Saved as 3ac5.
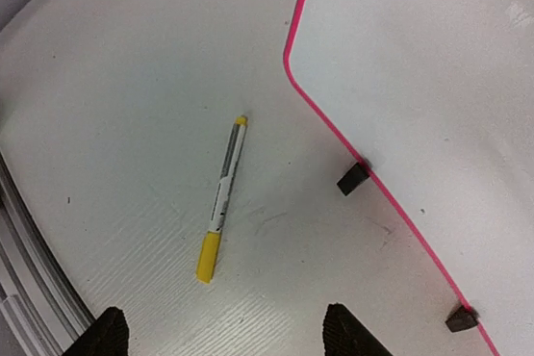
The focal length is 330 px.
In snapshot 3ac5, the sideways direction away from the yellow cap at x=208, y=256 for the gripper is right.
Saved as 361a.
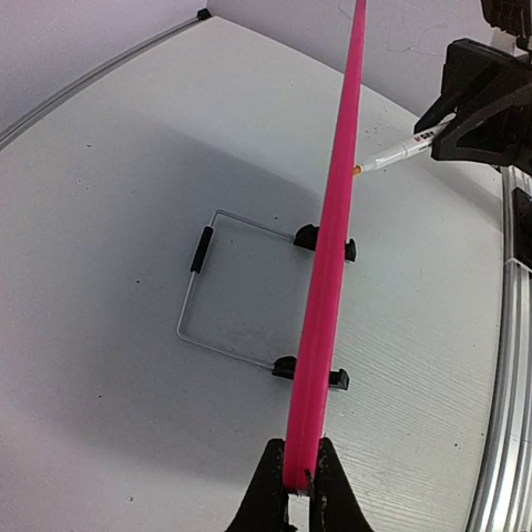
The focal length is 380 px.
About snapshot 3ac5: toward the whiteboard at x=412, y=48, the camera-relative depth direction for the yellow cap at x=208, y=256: closer
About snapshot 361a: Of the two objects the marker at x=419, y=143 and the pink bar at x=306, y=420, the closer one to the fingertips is the pink bar.
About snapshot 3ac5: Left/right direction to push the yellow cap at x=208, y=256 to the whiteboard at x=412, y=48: right.
